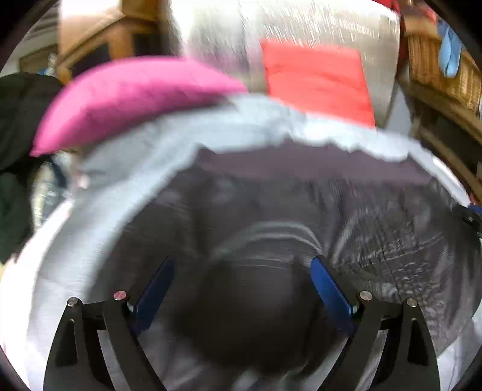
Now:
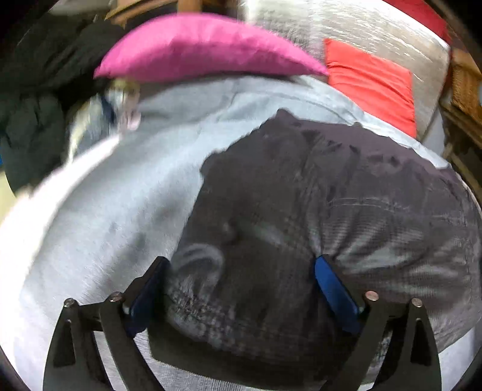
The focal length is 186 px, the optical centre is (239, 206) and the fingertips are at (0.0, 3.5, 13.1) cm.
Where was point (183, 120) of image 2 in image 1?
[119, 173]
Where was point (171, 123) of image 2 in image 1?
[111, 177]
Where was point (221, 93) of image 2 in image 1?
[143, 142]
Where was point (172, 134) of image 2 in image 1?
[112, 190]
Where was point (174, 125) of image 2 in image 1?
[113, 181]
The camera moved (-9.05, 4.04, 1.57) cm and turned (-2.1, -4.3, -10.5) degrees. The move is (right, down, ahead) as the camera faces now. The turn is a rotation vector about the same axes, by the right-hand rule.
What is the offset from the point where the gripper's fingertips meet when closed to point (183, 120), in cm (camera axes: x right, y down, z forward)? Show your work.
Same point in image 1: (119, 173)
Lens distortion: too large to triangulate
Depth ~ 28.1 cm
Right of the camera ~ -9.4 cm
Down from the camera ~ -14.6 cm
Offset = (right, down, depth) - fingertips = (-9.4, -14.6, 28.1) - (0.0, 3.5, 13.1) = (-9.4, -18.1, 15.0) cm
Between the fingers? no
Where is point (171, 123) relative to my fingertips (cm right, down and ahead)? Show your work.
Same point in image 1: (111, 177)
Lens distortion: too large to triangulate
Depth ~ 27.9 cm
Right of the camera ~ -11.5 cm
Down from the camera ~ -14.1 cm
Offset = (right, down, depth) - fingertips = (-11.5, -14.1, 27.9) - (0.0, 3.5, 13.1) = (-11.5, -17.6, 14.8) cm
Between the fingers? no
